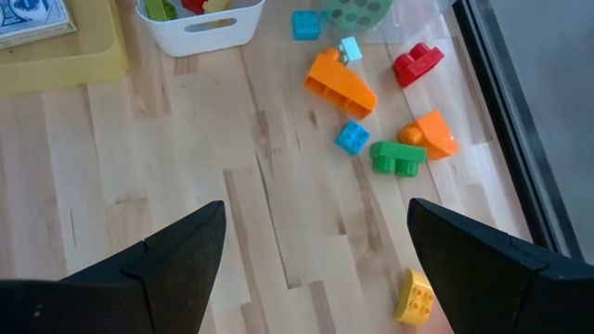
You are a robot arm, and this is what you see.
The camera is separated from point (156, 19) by 34 cm.
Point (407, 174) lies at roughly 39 cm from the camera.
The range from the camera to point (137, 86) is 36 cm.
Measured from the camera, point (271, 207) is 37 cm away.
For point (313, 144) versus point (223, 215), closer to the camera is point (223, 215).
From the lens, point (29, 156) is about 32 cm away.
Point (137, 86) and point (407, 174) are 35 cm apart.
